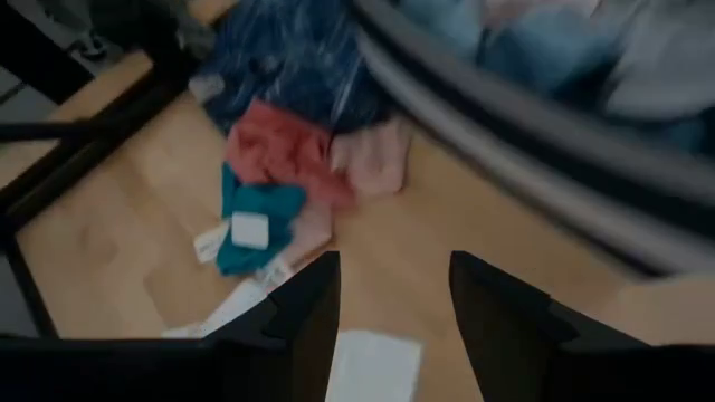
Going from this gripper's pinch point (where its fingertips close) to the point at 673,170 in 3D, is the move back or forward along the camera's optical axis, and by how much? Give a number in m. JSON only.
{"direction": "forward", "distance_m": 0.078}

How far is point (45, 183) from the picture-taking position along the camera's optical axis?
22.12 inches

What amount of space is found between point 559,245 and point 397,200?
0.184 metres

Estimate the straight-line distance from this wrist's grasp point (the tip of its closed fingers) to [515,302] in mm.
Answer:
43

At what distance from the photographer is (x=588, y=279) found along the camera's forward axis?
0.365 metres

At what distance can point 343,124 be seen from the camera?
0.454 m

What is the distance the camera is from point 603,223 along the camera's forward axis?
28.0 centimetres

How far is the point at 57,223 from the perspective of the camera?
1.793ft

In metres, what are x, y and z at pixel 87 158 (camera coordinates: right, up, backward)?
(-0.435, 0.073, -0.570)

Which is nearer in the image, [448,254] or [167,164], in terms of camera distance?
[448,254]

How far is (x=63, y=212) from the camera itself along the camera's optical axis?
1.814ft

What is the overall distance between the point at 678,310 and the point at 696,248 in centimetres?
15.1

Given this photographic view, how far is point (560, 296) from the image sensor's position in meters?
0.367

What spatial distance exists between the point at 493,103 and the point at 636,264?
215 millimetres

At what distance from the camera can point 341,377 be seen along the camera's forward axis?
367mm

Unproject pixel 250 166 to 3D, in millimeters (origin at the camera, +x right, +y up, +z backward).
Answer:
(-131, 44, -432)

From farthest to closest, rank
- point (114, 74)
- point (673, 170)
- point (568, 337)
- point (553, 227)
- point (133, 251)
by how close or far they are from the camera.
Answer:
point (114, 74), point (133, 251), point (553, 227), point (673, 170), point (568, 337)

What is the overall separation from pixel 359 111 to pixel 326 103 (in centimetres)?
4.1

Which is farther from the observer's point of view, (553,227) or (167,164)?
(167,164)

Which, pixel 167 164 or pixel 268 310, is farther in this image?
pixel 167 164

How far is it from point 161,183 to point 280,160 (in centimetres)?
22.1

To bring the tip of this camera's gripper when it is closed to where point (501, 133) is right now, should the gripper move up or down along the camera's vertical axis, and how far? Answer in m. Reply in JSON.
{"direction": "up", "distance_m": 0.070}

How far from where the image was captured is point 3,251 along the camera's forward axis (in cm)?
54.6

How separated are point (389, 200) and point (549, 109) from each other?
257mm

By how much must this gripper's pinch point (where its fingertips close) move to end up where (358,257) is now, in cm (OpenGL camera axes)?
(-1.4, -4.4, -31.6)

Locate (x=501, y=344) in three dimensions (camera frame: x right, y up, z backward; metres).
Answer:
(0.029, -0.029, -0.074)

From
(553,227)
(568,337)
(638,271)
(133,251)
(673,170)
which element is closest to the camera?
(568,337)
